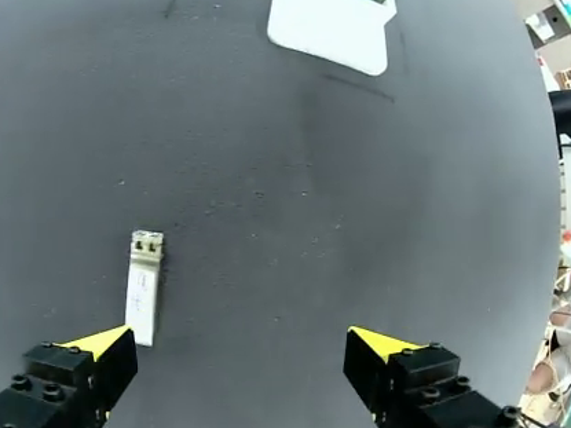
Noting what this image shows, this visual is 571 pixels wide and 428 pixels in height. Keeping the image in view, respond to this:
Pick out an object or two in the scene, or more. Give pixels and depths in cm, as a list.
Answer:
- module [143,286]: 12.1 cm

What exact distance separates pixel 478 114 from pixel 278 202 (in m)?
0.205

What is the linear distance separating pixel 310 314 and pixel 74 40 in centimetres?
21.5

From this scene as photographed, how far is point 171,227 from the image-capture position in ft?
0.434

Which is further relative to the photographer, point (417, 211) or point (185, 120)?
point (417, 211)

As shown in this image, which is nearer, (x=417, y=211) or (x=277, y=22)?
(x=277, y=22)

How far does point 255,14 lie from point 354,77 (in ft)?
0.243

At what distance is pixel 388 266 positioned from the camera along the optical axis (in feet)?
0.549

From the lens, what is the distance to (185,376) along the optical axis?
0.424 ft

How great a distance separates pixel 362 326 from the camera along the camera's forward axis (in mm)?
161

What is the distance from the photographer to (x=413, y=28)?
19.1cm

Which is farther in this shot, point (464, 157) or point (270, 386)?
point (464, 157)

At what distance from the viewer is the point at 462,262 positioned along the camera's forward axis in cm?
18.9

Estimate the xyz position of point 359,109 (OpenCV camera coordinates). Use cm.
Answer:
(4.7, -6.4, 16.7)

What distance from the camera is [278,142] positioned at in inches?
5.92

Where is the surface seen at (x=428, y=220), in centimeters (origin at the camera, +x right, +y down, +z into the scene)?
(9.7, 0.4, 17.8)

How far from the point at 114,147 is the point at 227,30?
0.311 ft

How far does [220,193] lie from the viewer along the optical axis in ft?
0.460
